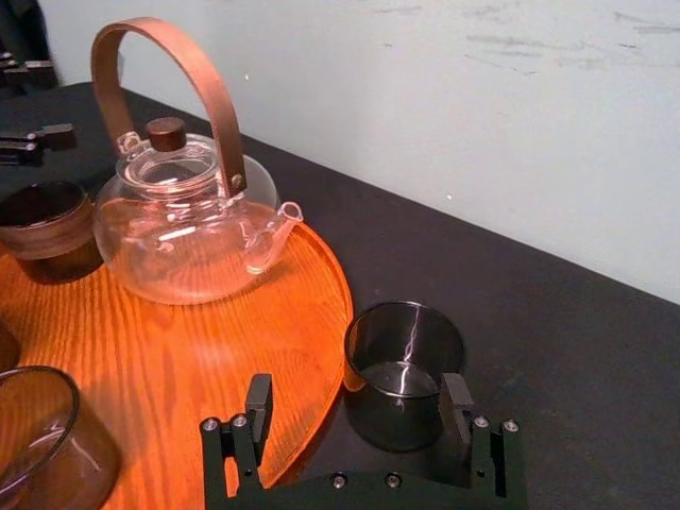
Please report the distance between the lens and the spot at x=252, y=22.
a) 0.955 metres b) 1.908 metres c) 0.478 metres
c
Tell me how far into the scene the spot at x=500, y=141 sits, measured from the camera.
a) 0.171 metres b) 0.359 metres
b
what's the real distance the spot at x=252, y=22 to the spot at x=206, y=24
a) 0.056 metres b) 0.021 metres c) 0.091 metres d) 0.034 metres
c
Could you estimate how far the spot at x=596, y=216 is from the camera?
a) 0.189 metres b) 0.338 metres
b
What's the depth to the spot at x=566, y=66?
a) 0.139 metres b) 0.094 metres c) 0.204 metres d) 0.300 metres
d
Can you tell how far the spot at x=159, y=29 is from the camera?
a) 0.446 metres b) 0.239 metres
b
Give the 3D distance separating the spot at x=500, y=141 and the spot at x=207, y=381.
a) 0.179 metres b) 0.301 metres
b
